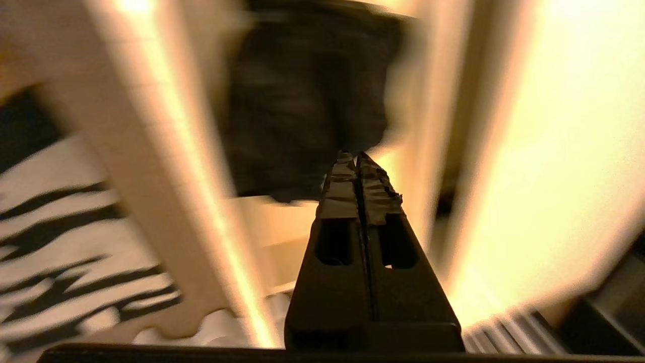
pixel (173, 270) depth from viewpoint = 73.9 cm
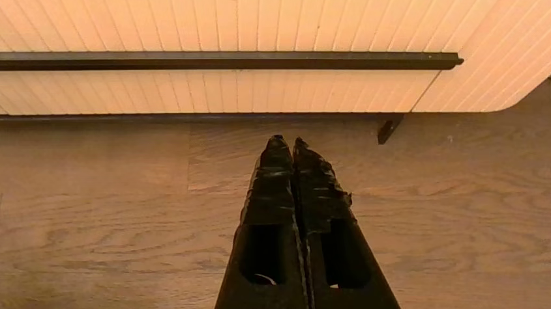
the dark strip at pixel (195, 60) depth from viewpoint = 47.2 cm
